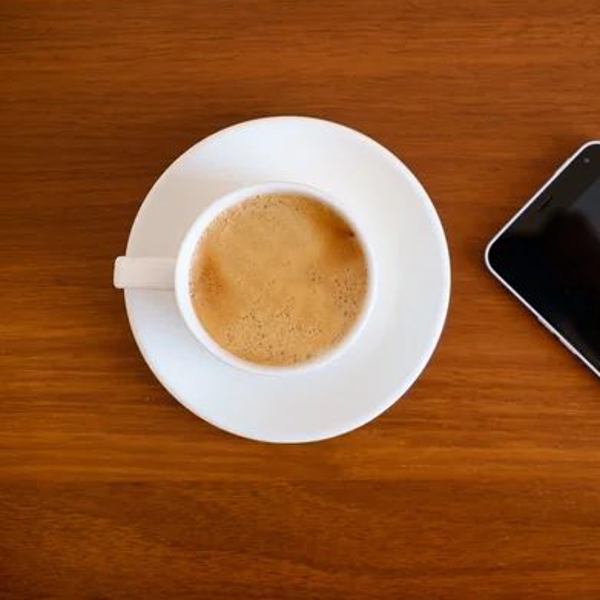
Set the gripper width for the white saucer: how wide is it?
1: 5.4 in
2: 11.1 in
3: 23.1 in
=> 1: 5.4 in
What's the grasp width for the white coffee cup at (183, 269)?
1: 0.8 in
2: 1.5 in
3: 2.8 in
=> 3: 2.8 in
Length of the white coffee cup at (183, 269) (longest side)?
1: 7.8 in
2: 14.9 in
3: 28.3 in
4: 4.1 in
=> 4: 4.1 in
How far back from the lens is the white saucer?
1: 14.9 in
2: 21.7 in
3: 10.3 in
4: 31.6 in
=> 2: 21.7 in
